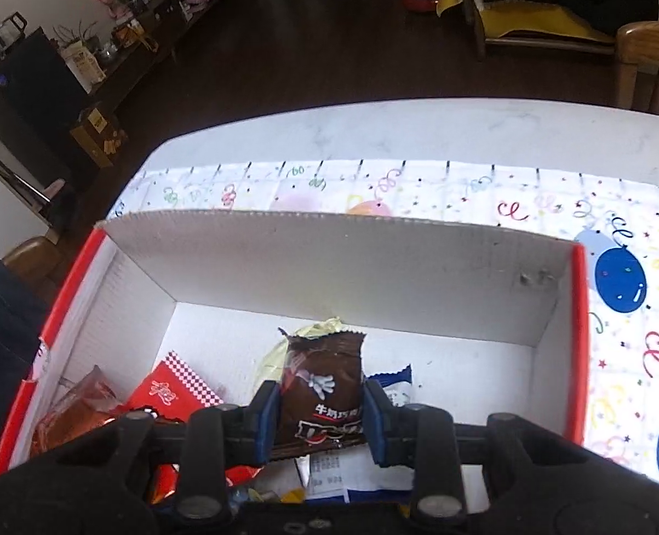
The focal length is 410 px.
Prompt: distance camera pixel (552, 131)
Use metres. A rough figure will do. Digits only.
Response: 0.32

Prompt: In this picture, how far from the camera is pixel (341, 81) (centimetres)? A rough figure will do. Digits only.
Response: 176

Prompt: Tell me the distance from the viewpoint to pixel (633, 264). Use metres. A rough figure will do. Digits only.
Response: 0.23

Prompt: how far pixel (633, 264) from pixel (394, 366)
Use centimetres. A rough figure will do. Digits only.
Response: 19

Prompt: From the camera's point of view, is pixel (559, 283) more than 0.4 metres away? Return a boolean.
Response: false

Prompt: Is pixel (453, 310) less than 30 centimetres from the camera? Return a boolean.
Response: true

